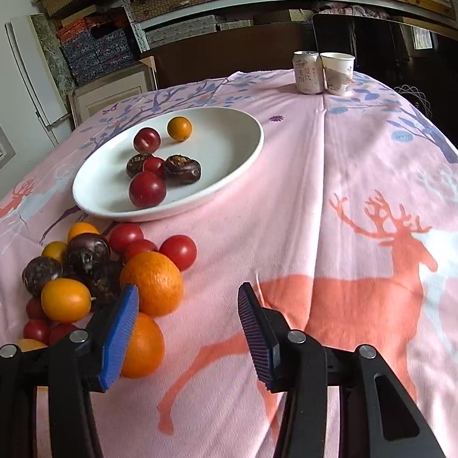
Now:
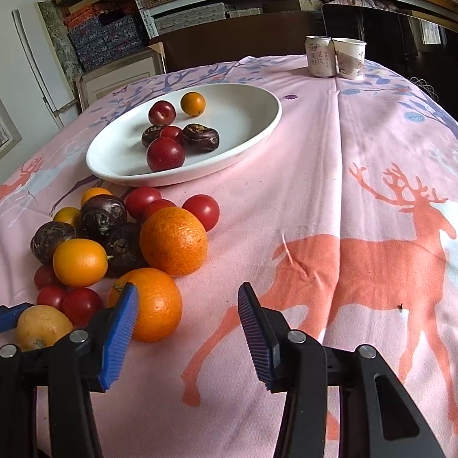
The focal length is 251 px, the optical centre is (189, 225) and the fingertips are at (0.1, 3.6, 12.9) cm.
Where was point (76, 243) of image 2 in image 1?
[62, 281]
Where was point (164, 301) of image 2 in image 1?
[143, 338]
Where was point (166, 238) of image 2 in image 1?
[144, 286]
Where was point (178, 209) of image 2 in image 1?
[155, 254]
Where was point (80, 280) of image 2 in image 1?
[66, 316]
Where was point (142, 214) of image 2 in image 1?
[124, 253]
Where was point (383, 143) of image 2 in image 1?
[367, 169]
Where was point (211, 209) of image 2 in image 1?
[188, 250]
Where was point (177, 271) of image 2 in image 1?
[155, 314]
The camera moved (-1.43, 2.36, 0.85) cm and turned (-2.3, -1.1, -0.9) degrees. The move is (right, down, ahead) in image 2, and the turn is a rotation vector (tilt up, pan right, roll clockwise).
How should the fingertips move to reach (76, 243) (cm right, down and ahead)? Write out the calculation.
Same point in image 1: (62, 281)
Lens distortion: too large to triangulate
Depth ≈ 16.5 cm
Right of the camera ≈ -8.0 cm
Down from the camera ≈ 1.3 cm
Offset = (right, down, depth) − fingertips = (-8.0, 1.3, 16.5) − (0.1, 3.6, 12.9) = (-8.1, -2.3, 3.6) cm
Between the fingers? no
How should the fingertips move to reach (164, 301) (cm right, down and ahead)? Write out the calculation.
Same point in image 1: (143, 338)
Lens distortion: too large to triangulate
Depth ≈ 13.0 cm
Right of the camera ≈ -1.3 cm
Down from the camera ≈ 4.1 cm
Offset = (right, down, depth) − fingertips = (-1.3, 4.1, 13.0) − (0.1, 3.6, 12.9) = (-1.4, 0.5, 0.1) cm
Between the fingers? yes
